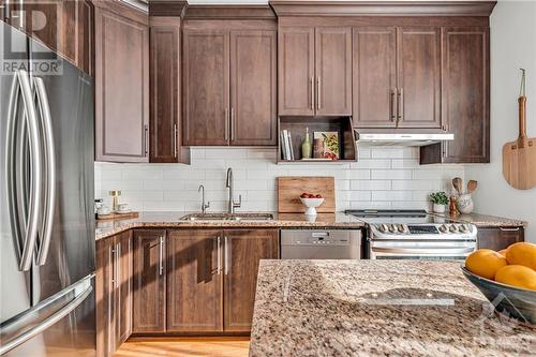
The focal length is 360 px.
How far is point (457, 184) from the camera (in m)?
3.125
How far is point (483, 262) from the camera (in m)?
0.792
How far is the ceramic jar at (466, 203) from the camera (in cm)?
301.2
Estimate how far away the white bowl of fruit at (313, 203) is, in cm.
295.9
